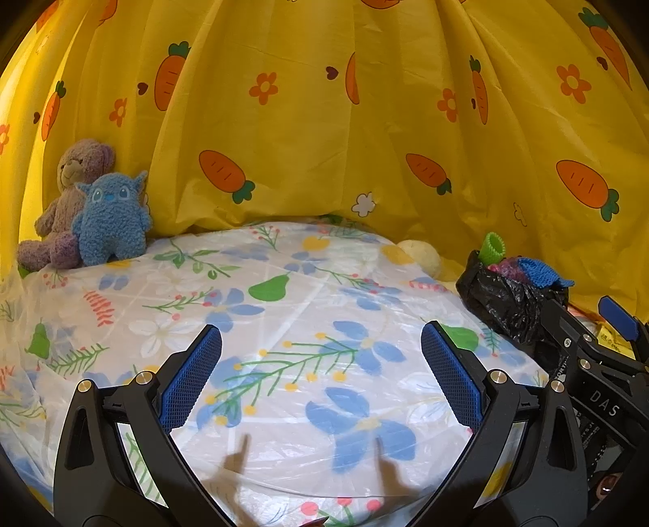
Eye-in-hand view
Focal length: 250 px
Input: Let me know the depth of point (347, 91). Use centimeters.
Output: 43.5
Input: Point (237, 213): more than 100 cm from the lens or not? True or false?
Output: false
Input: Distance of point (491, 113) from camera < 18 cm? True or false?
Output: false
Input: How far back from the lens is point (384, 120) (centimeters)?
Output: 58.3
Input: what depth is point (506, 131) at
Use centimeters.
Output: 37.8
